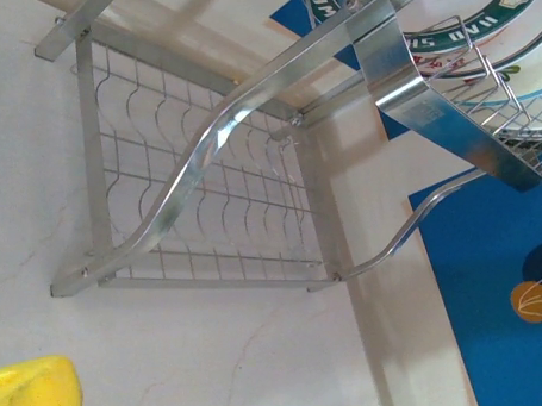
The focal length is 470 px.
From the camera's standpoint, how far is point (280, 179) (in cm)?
74.2

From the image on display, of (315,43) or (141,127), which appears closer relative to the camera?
(315,43)

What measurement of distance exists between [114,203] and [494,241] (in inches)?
22.12

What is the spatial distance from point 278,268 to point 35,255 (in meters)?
0.314

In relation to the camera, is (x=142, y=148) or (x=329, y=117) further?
(x=329, y=117)

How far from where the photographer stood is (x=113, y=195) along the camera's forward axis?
1.630 ft

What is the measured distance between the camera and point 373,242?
2.801 feet

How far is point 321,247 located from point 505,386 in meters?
0.352

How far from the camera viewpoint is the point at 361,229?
0.872 meters

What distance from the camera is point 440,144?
0.303 metres

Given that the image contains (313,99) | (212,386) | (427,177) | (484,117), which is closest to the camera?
(484,117)

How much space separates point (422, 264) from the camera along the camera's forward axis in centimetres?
78.8

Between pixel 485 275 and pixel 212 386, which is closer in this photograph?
pixel 212 386

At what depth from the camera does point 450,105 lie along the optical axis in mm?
255

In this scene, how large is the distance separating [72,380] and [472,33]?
296 mm

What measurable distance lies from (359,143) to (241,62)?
27.7 centimetres

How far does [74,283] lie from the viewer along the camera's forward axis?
417 millimetres

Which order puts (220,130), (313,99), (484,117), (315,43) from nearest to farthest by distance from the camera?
(315,43)
(220,130)
(484,117)
(313,99)

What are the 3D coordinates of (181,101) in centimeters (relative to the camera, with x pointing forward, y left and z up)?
(61.2, 11.4, 13.0)

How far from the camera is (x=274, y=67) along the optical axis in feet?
0.940

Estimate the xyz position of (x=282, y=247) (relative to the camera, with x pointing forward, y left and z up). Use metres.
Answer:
(0.684, -0.018, -0.064)

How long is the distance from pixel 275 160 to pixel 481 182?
33.6 centimetres

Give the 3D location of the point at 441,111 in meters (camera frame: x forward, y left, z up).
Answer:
(0.258, -0.096, 0.052)
